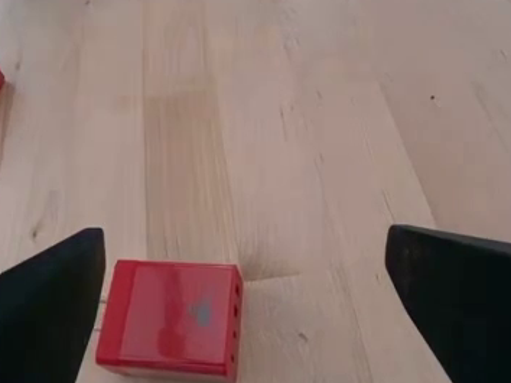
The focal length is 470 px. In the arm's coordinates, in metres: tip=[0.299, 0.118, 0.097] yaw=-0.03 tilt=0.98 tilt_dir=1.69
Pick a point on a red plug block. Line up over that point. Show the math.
Red plug block: at (168, 320)
Where the gripper would land: (291, 359)
Error right in the image ≈ -0.046 m
Error up in the image ≈ 0.011 m
Image right, in the arm's axes = (cos(yaw), sin(yaw)) = (cos(-0.03), sin(-0.03)) = (1.000, -0.030)
Image up, in the arm's axes = (-sin(yaw), cos(yaw)) = (0.030, 1.000)
Move = error right × image right + error up × image up = -0.046 × (1.000, -0.030) + 0.011 × (0.030, 1.000) = (-0.046, 0.012) m
New position = tip + move = (0.299, 0.118) + (-0.046, 0.012) = (0.253, 0.130) m
Length of the move = √((-0.046)² + 0.012²) = 0.048 m
Already lined up (within 0.02 m)? 0.048 ≥ 0.02, so no
